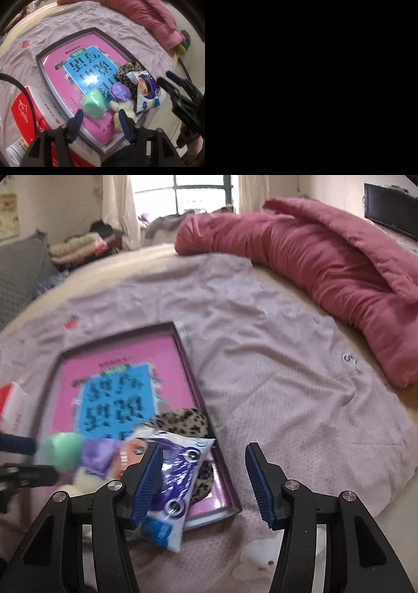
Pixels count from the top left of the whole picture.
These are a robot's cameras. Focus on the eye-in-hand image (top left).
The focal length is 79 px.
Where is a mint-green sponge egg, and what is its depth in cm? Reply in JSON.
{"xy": [94, 103], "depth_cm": 13.4}
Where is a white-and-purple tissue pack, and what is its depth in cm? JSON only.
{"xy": [146, 88], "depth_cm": 14.2}
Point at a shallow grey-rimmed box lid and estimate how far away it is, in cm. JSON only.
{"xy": [38, 60], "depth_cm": 15.7}
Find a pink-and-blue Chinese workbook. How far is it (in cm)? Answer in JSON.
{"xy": [82, 61], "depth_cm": 19.9}
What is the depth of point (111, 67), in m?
0.21
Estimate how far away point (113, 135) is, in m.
0.16
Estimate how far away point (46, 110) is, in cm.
9.8
